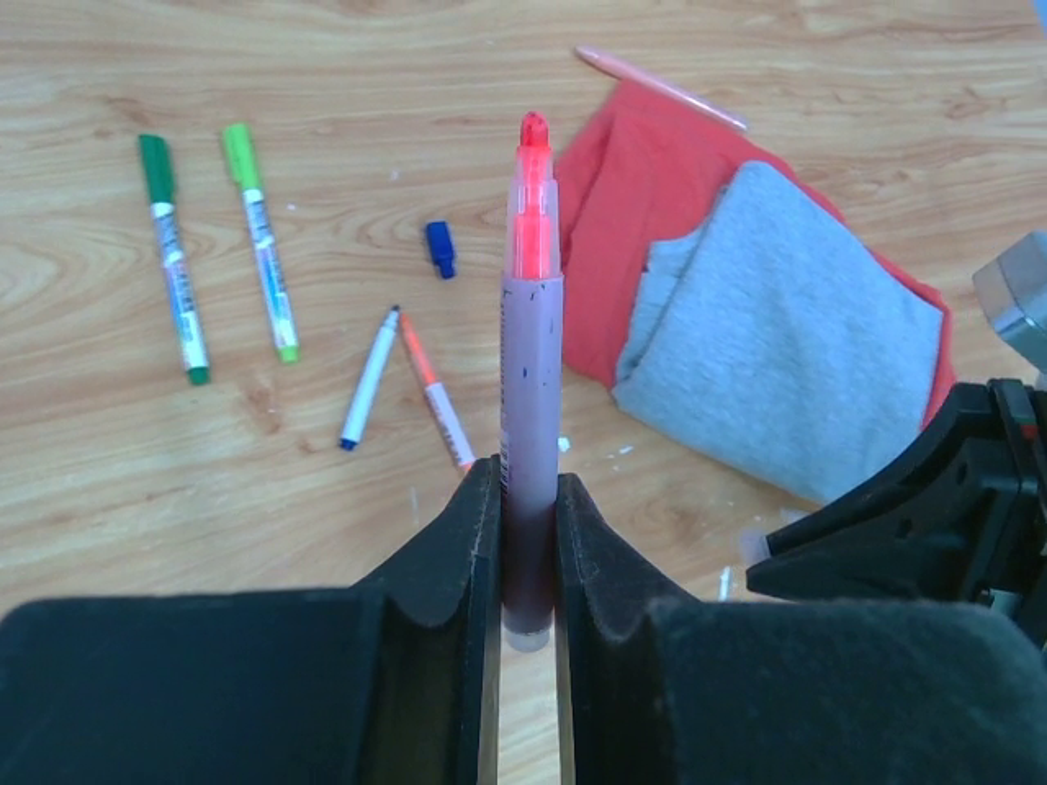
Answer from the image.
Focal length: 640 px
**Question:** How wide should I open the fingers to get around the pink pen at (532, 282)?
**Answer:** 10 mm

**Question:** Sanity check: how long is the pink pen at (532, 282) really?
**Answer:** 101 mm

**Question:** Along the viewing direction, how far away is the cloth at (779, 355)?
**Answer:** 398 mm

